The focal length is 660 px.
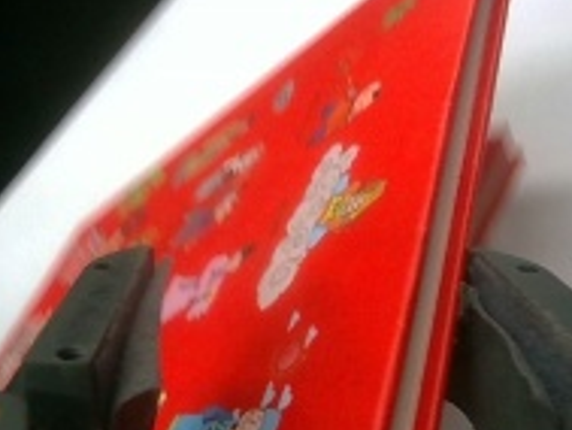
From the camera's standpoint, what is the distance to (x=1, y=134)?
1219 mm

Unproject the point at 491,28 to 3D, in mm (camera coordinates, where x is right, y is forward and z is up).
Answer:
(47, 157, 43)

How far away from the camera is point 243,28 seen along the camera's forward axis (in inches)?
18.19

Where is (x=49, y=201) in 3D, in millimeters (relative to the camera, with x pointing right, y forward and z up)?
(-163, 446, 9)

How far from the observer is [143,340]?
0.09m

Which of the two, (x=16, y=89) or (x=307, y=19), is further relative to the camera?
(x=16, y=89)

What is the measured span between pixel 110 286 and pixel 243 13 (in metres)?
0.42

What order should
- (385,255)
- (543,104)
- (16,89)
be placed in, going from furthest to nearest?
(16,89), (543,104), (385,255)

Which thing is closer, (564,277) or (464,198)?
(464,198)

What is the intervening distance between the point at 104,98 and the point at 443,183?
466 millimetres

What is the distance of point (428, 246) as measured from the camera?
0.10m

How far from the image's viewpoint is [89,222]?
34.8cm

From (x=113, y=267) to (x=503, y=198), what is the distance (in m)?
0.17

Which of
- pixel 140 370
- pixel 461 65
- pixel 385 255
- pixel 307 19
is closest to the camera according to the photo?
pixel 140 370

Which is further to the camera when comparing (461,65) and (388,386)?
(461,65)

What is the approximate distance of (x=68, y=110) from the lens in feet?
4.32

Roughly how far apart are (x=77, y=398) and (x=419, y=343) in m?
0.04

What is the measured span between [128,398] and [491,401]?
0.05 metres

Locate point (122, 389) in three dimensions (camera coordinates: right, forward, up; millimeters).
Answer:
(-19, 75, -20)

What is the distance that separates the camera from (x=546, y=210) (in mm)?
215

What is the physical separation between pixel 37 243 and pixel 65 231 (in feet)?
0.08

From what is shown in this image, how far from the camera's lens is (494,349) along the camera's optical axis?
0.09m

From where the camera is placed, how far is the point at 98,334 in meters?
0.07
